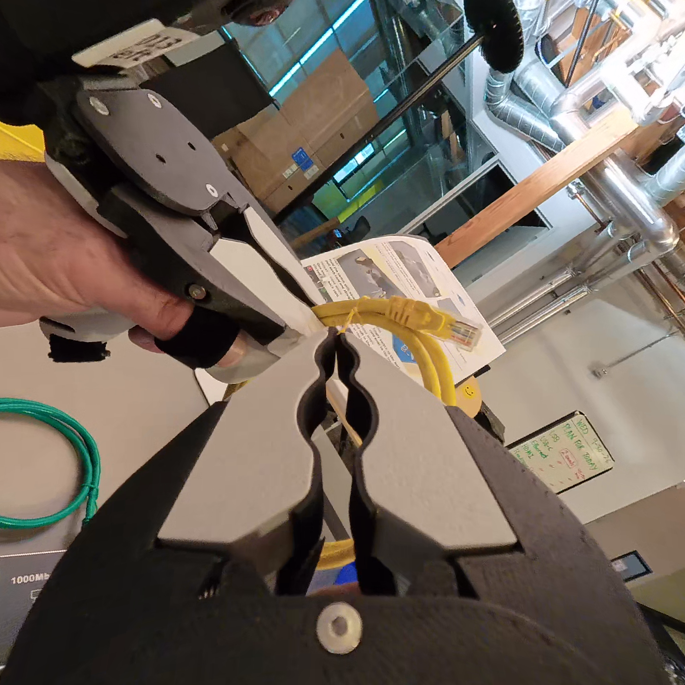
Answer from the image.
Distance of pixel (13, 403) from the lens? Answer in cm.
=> The range from the camera to pixel (13, 403) is 30.5 centimetres.
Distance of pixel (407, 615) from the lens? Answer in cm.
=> The range from the camera to pixel (407, 615) is 4.8 centimetres.
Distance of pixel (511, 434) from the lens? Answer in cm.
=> The range from the camera to pixel (511, 434) is 434.8 centimetres.
